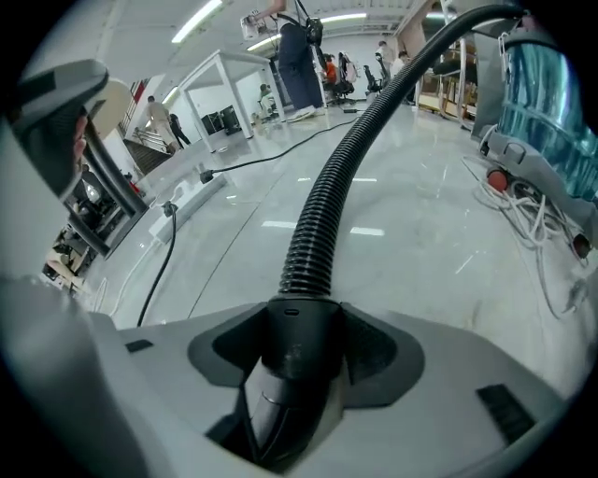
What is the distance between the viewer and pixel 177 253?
208mm

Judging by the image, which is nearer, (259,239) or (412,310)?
(412,310)

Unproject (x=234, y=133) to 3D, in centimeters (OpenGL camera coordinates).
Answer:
(-229.9, 355.1, -398.4)

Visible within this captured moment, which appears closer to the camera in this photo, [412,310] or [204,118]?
[412,310]

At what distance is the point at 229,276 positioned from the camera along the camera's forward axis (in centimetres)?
15.1

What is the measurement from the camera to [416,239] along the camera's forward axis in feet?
0.420

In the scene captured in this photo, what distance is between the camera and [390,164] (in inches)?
9.48

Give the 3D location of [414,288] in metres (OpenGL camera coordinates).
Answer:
(0.099, -0.046, -0.098)

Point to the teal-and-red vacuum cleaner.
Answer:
[551,113]

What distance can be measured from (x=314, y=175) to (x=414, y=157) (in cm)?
24.5

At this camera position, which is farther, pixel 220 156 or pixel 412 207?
pixel 220 156

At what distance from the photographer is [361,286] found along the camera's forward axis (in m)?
0.114

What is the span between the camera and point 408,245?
126 millimetres

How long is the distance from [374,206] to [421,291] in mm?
117

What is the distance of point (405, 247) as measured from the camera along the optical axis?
12.5 centimetres

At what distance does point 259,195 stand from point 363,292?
0.236 meters

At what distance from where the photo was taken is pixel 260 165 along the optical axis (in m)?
0.386

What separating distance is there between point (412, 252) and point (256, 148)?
0.716 meters
